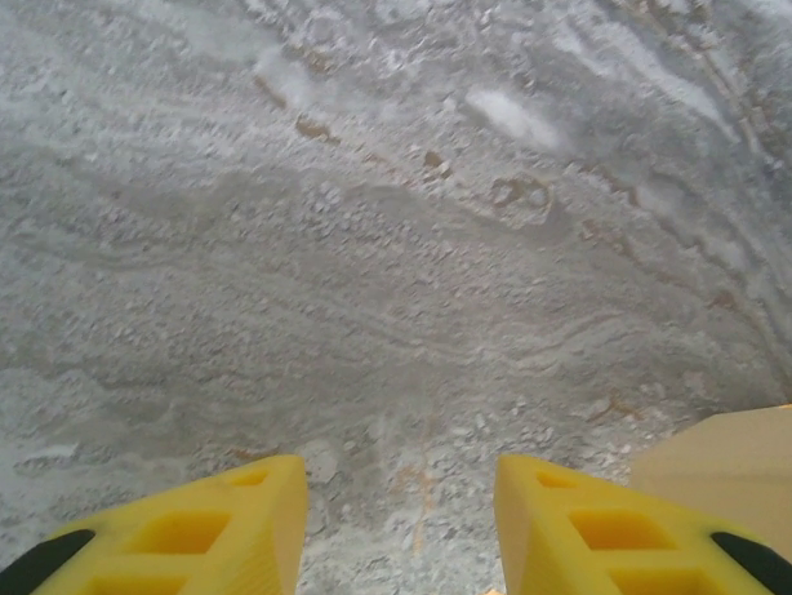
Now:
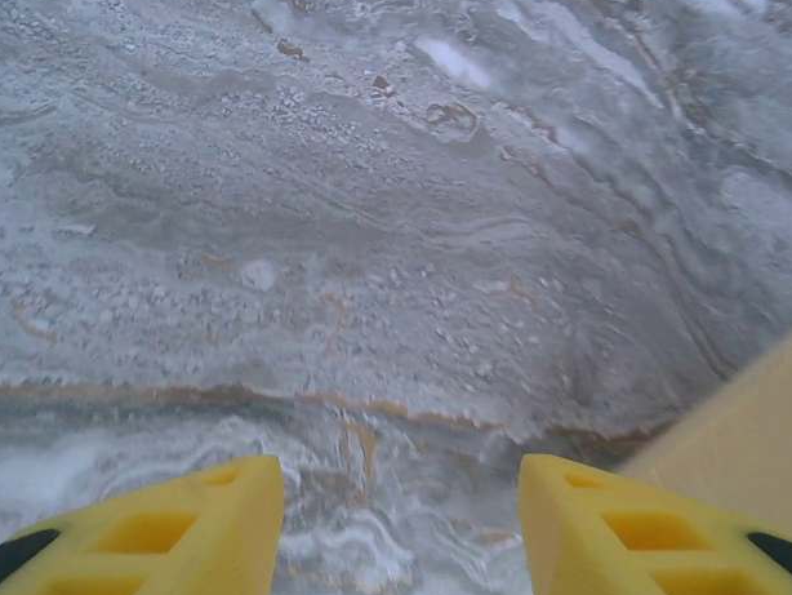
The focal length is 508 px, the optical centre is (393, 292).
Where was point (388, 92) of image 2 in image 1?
[443, 171]
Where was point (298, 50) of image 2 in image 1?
[324, 129]
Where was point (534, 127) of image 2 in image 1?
[612, 190]
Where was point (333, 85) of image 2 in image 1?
[374, 173]
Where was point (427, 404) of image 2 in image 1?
hidden
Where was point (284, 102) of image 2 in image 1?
[315, 207]
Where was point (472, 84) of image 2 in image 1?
[539, 145]
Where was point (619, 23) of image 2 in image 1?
[685, 41]
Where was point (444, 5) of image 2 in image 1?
[493, 42]
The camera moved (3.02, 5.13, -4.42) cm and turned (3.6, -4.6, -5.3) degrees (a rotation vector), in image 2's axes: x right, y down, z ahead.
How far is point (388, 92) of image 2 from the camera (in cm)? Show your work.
In image 1: (443, 171)
Lens distortion: small
Without the rotation = (443, 171) rotated by (-3.6, 4.6, 5.3) degrees = (493, 210)
Disparity in y = 210 - 92 = 118 px
Pixels from centre = 210 - 292 = -82 px
Depth = (focal length × move down - pixels from centre × move ahead) / disparity = (508 × 5.13 - (-82) × (-4.42)) / 118 = (2606.04 - 362.44) / 118 = 2243.6 / 118 = 19.0 cm
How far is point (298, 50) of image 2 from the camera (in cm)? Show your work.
In image 1: (324, 129)
Lens distortion: small
Without the rotation = (324, 129) rotated by (-3.6, 4.6, 5.3) degrees = (379, 161)
Disparity in y = 161 - 50 = 111 px
Pixels from centre = 161 - 292 = -131 px
Depth = (focal length × move down - pixels from centre × move ahead) / disparity = (508 × 5.13 - (-131) × (-4.42)) / 111 = (2606.04 - 579.02) / 111 = 2027.02 / 111 = 18.3 cm
